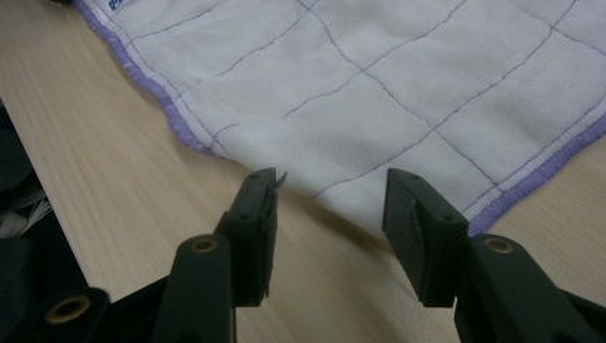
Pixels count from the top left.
- which is nearer, the surface at x=319, y=262 or the surface at x=72, y=92
- The surface at x=319, y=262.
- The surface at x=127, y=107 — depth?
- Roughly 0.154 m.
- what is distance of the surface at x=552, y=30 to the camera
- Roughly 0.162 m.
- Is the surface at x=316, y=27 more than 0.08 m from where the picture was taken?
- Yes.
- So how far away from us is the surface at x=142, y=145 in this picture?
- Roughly 0.146 m.
